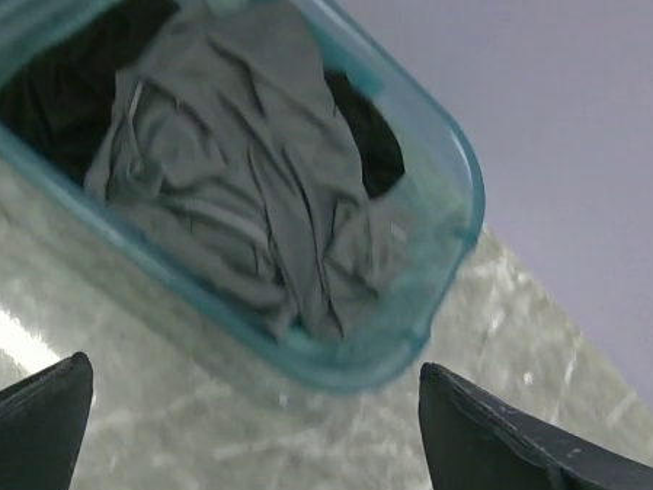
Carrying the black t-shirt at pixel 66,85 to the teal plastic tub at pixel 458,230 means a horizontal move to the right in the frame.
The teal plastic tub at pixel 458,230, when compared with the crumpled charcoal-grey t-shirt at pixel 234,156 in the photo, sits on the right.
